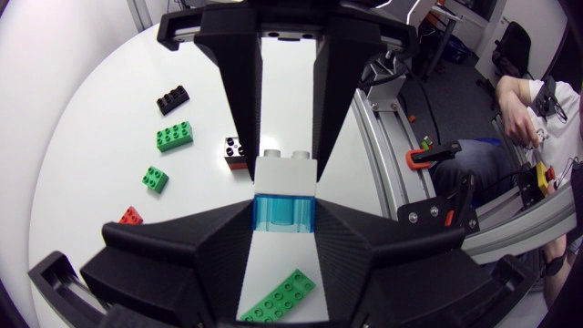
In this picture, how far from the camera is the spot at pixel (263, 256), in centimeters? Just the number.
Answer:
23.5
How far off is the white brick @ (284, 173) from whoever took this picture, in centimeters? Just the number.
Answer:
10.4
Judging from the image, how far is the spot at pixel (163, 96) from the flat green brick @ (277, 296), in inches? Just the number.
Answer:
15.3
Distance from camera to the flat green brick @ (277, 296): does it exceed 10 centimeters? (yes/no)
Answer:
yes
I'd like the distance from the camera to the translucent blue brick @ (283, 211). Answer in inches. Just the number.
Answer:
4.0
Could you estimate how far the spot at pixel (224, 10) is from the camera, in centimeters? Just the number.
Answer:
8.6
